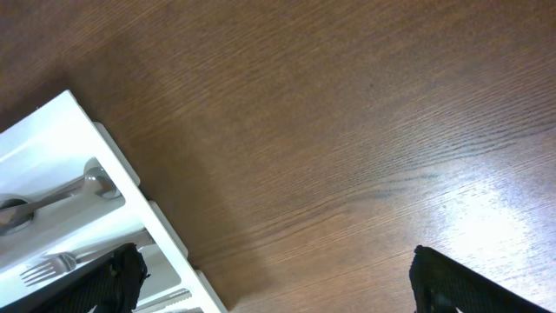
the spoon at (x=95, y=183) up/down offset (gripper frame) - Down: 9 cm.
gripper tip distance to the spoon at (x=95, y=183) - 31 cm.
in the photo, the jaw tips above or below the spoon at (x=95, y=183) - Below.
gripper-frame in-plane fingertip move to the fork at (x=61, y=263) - Left: 26 cm, down: 19 cm.
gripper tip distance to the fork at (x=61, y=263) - 37 cm.
